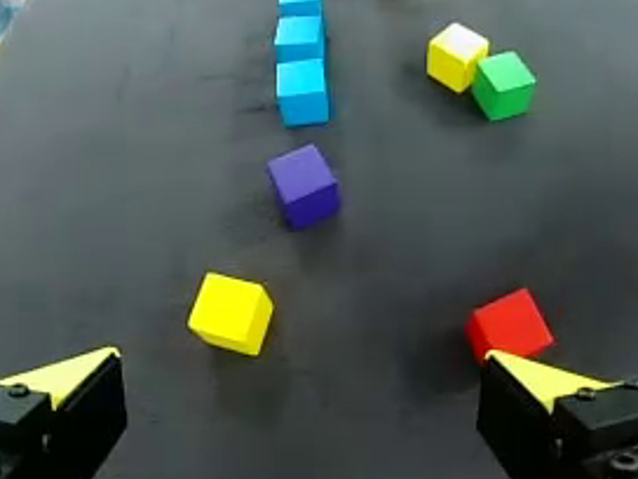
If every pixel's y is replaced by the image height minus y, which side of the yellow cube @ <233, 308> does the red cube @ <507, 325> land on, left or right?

right

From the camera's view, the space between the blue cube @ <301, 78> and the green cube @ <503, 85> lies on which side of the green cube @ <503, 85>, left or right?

left

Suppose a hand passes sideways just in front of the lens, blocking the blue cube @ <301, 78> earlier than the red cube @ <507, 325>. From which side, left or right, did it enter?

left

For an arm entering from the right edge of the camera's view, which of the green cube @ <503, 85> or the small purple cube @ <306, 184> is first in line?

the green cube

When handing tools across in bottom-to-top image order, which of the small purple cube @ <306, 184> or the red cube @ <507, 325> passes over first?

the red cube

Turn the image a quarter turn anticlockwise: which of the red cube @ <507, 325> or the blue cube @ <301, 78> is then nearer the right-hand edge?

the red cube

